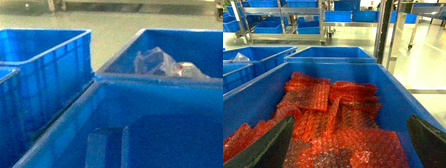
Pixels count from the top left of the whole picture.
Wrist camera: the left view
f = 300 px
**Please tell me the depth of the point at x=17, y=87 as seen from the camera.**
58.1 centimetres

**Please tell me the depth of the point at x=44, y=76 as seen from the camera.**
71.2 centimetres

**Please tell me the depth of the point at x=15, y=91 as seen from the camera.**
57.8 centimetres

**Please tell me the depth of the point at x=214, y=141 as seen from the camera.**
7.4 centimetres

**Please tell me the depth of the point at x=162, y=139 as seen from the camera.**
7.3 centimetres

